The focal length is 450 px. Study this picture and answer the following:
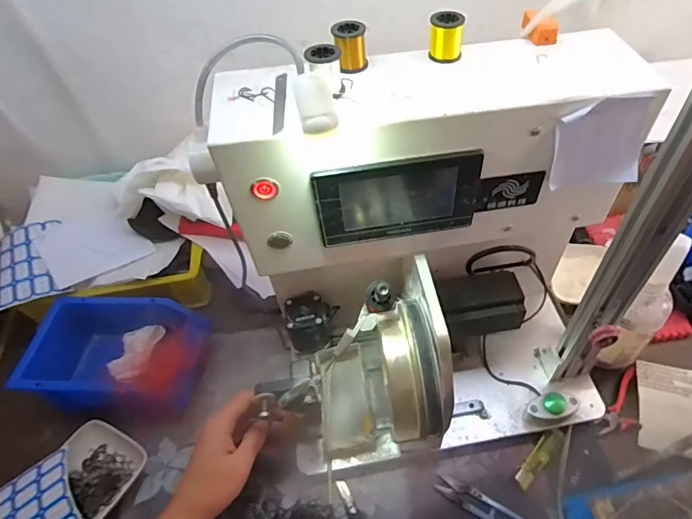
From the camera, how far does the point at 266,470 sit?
504 mm

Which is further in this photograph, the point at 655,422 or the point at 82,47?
the point at 82,47

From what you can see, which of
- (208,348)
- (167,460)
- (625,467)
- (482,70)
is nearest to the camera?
(482,70)

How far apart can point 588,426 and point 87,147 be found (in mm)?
747

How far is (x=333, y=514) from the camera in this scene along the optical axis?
18.56 inches

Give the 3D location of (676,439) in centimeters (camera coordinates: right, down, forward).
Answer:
(36.3, 19.7, 47.1)

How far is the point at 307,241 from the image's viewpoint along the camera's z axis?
41.5 cm

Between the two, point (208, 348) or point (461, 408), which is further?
point (208, 348)

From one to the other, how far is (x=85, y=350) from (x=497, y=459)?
0.523 meters

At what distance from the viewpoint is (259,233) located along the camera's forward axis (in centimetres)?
40.0

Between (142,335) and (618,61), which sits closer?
(618,61)

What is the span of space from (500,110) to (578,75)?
7.9 cm

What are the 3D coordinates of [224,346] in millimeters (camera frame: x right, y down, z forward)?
(-157, 113, 608)

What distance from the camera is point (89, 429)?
0.541 metres

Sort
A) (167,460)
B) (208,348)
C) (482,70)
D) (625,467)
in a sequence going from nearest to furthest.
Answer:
(482,70) → (625,467) → (167,460) → (208,348)

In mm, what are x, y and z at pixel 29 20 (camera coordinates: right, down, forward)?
(-355, -269, 544)

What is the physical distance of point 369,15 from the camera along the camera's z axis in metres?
0.583

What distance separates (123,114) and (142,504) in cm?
48.6

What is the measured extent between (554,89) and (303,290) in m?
0.332

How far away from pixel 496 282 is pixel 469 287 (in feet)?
0.105

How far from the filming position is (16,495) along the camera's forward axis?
497 millimetres

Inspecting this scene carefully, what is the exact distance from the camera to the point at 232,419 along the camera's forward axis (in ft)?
1.488

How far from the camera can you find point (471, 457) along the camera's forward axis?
19.53 inches
